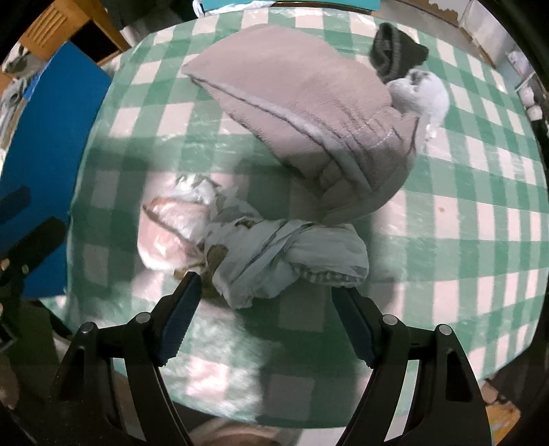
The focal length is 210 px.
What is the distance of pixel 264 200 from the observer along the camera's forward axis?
14.8 centimetres

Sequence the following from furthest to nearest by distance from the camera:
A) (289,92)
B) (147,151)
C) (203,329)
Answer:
1. (147,151)
2. (203,329)
3. (289,92)

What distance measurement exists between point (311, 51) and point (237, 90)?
0.211 feet

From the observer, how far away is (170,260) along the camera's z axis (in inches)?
4.57

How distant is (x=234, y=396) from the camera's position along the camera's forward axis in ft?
0.399

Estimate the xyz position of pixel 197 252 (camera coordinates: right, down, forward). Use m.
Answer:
(-0.039, 0.017, 0.116)

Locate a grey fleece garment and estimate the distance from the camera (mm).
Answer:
(308, 114), 107 mm

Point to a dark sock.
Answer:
[395,51]

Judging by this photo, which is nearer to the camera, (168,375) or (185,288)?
(185,288)

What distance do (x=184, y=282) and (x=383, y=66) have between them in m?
0.222

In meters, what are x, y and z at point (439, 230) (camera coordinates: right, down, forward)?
(0.139, 0.006, 0.127)

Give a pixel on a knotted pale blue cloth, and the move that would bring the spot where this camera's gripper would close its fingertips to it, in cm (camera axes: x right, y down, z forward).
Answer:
(281, 257), offset (0.7, -1.9, -2.6)

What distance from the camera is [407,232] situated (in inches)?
5.18

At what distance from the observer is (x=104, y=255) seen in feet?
0.482

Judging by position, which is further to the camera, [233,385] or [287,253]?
[233,385]

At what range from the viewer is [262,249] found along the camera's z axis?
0.338 feet

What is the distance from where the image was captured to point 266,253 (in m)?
0.101

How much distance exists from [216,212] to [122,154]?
12.4 centimetres

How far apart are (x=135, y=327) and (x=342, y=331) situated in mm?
124

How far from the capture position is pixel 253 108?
4.97 inches
